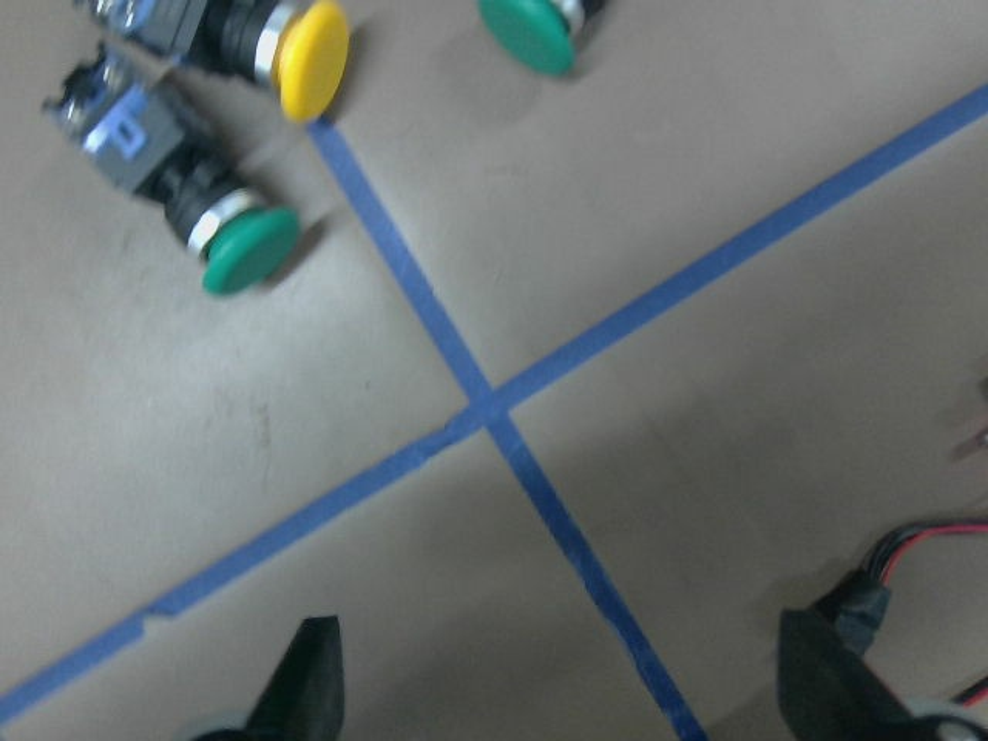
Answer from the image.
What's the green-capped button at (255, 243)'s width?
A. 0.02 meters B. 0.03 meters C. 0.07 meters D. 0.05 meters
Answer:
B
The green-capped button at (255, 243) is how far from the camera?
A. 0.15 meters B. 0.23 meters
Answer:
B
